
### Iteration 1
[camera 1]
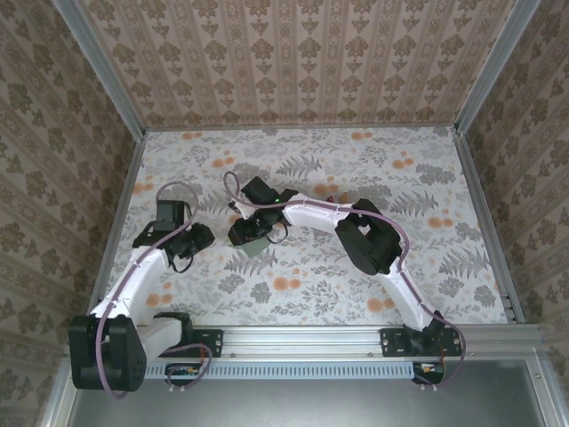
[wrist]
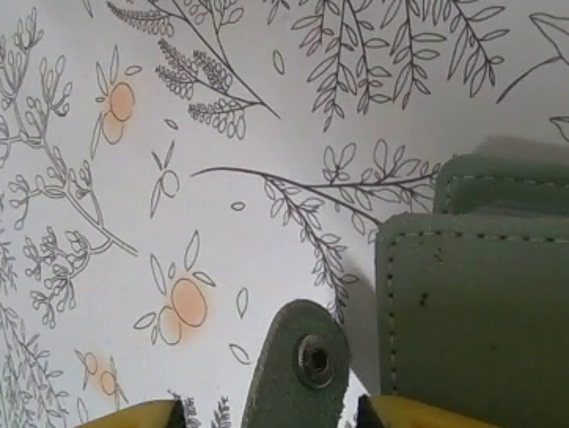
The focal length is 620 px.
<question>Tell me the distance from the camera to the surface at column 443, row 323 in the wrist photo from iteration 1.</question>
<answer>3.5 in</answer>
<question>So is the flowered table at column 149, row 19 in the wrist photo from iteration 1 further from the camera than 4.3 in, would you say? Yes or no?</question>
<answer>yes</answer>

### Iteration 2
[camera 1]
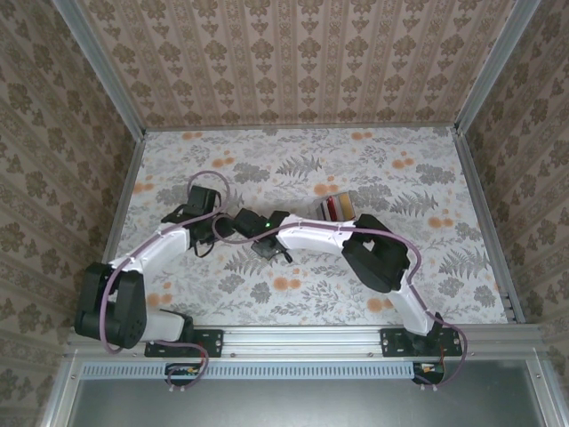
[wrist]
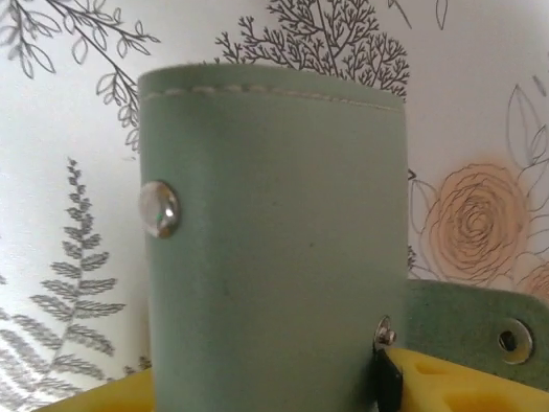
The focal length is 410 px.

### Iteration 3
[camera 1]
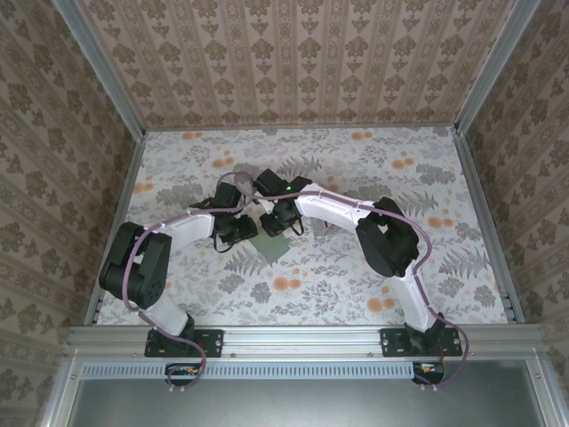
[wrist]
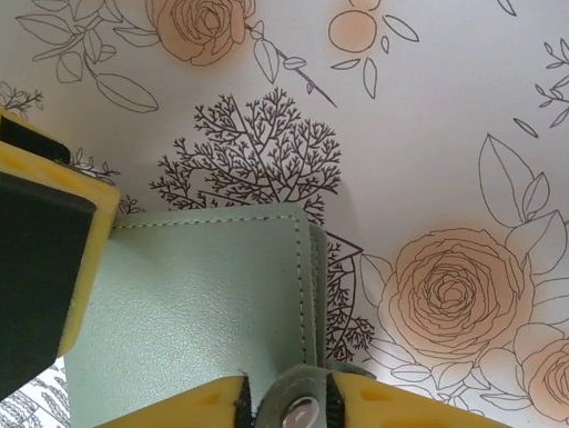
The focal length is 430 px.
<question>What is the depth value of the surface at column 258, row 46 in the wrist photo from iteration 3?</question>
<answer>4.8 in</answer>
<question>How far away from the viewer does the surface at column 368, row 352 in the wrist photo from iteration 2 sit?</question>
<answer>3.3 in</answer>
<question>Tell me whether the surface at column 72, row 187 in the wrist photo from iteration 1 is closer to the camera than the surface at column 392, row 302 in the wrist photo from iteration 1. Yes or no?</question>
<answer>no</answer>
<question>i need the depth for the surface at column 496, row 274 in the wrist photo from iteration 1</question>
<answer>3.3 in</answer>
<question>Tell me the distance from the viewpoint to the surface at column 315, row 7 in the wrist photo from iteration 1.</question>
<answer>5.0 in</answer>
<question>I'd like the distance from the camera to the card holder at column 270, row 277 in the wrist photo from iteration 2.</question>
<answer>2.4 in</answer>
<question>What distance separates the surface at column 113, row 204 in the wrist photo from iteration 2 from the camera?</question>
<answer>3.7 in</answer>
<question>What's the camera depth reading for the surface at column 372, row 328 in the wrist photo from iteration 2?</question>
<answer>3.3 in</answer>
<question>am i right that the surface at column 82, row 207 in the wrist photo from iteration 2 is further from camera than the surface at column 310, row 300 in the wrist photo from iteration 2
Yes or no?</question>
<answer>yes</answer>
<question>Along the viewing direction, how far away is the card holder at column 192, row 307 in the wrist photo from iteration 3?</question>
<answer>4.4 in</answer>
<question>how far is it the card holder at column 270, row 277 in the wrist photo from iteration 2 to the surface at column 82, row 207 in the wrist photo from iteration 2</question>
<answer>2.1 in</answer>
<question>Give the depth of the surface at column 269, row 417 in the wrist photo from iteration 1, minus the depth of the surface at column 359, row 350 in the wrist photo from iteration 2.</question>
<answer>1.0 in</answer>
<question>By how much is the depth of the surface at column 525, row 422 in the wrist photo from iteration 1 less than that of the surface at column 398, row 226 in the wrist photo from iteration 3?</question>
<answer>1.4 in</answer>
